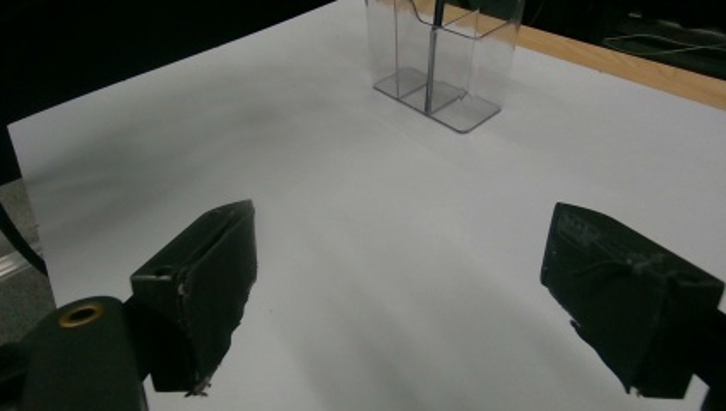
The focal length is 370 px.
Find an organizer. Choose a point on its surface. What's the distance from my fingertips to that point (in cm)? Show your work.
Where the fingertips would meet: at (391, 227), depth ≈ 11.2 cm
Organizer: at (439, 60), depth ≈ 30.2 cm
Ahead = object depth - fingertip depth = 30.2 - 11.2 = 19.0 cm
Right of the fingertips ≈ 5.4 cm
Down from the fingertips ≈ -12.4 cm
Distance = √(ahead² + right² + down²) = √(19.0² + 5.4² + (-12.4)²) = 23.3 cm
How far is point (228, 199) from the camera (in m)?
0.30
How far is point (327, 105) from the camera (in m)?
0.38
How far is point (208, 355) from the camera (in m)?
0.07
